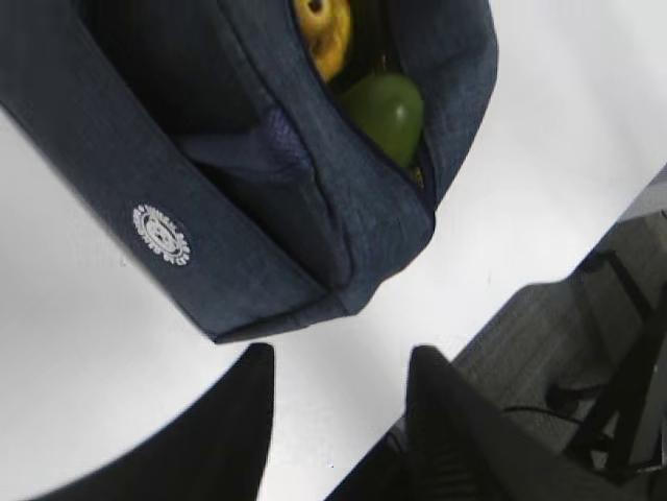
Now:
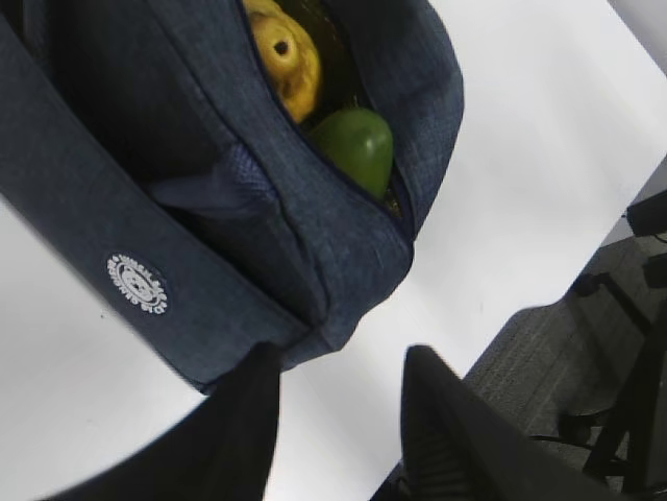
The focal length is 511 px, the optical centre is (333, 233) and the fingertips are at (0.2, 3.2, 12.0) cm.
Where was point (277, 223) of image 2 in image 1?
[310, 190]
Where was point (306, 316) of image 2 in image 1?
[325, 279]
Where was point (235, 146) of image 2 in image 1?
[273, 111]
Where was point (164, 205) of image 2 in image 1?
[195, 161]
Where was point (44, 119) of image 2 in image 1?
[76, 60]
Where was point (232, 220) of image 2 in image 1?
[264, 183]
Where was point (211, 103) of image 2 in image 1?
[252, 64]
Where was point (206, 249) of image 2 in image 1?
[233, 208]
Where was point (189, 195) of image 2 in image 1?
[221, 154]
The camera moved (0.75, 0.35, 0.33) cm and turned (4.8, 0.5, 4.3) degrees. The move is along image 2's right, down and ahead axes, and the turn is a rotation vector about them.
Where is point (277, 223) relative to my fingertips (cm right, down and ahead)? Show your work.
Match in image 1: (310, 190)
Lens distortion: small
Corrected for the turn = (310, 190) rotated by (-4.8, -0.5, -4.3) degrees = (304, 235)
Disparity in x = 304 - 277 = 27 px
Pixels from centre = 304 - 333 = -29 px
Depth = (focal length · move right - pixels from centre · move ahead) / disparity = (511 · 0.75 - (-29) · 0.33) / 27 = (383.25 - (-9.57)) / 27 = 392.82 / 27 = 14.5 cm
Right of the camera = (x - centre x) · depth / focal length = (277 - 333) · 14.5 / 511 = -1.6 cm
Down from the camera = (y - centre y) · depth / focal length = (223 - 233) · 14.5 / 511 = -0.3 cm
From the fingertips = (right, down, depth) - fingertips = (-1.6, -0.3, 14.5) - (0.2, 3.2, 12.0) = (-1.8, -3.5, 2.5) cm
Is that point where the fingertips would close? no
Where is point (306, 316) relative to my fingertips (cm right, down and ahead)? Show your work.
Match in image 1: (325, 279)
Lens distortion: small
Corrected for the turn = (325, 279) rotated by (-4.8, -0.5, -4.3) degrees = (326, 323)
Disparity in x = 326 - 306 = 20 px
Pixels from centre = 326 - 333 = -7 px
Depth = (focal length · move right - pixels from centre · move ahead) / disparity = (511 · 0.75 - (-7) · 0.33) / 20 = (383.25 - (-2.31)) / 20 = 385.56 / 20 = 19.3 cm
Right of the camera = (x - centre x) · depth / focal length = (306 - 333) · 19.3 / 511 = -1.0 cm
Down from the camera = (y - centre y) · depth / focal length = (316 - 233) · 19.3 / 511 = 3.1 cm
From the fingertips = (right, down, depth) - fingertips = (-1.0, 3.1, 19.3) - (0.2, 3.2, 12.0) = (-1.2, -0.1, 7.3) cm
Is that point where the fingertips would close? no
